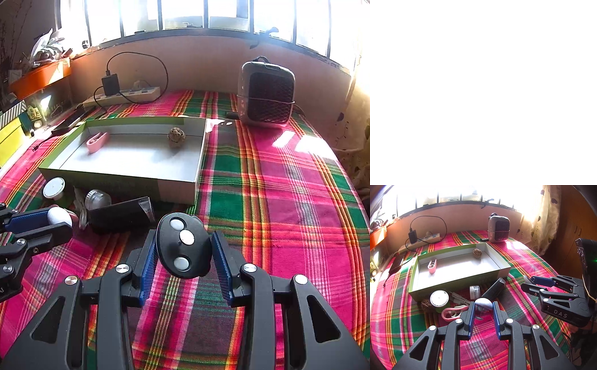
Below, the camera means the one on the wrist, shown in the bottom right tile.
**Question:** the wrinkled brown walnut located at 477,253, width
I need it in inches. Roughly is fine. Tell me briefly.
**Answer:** Probably around 1 in.

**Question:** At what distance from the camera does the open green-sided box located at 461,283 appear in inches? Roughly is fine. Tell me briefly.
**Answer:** Roughly 7 in.

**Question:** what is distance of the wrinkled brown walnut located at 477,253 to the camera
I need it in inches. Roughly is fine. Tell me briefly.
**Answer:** 10 in from the camera.

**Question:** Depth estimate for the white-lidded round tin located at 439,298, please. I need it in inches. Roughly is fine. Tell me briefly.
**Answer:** Depth: 5 in.

